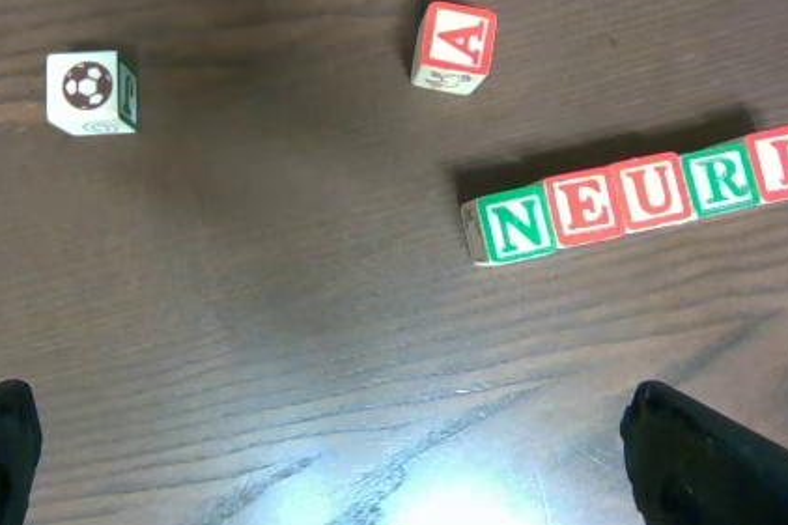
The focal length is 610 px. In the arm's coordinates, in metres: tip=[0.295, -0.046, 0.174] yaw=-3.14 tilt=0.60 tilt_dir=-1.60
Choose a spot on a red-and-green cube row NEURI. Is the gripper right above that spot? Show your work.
Red-and-green cube row NEURI: pixel (639, 197)
Where the gripper would land: (313, 337)
Error right in the image ≈ 0.137 m
Error up in the image ≈ 0.062 m
Image right, in the arm's axes = (cos(yaw), sin(yaw)) = (cos(-3.14), sin(-3.14)) = (-1.000, -0.002)
Image up, in the arm's axes = (-sin(yaw), cos(yaw)) = (0.002, -1.000)
Move = error right * image right + error up * image up = 0.137 * (-1.000, -0.002) + 0.062 * (0.002, -1.000) = (-0.137, -0.062) m
New position = tip + move = (0.295, -0.046) + (-0.137, -0.062) = (0.158, -0.108) m
Length of the move = sqrt((-0.137)^2 + (-0.062)^2) = 0.150 m
Lined up (within 0.02 m)? 0.150 >= 0.02, so no
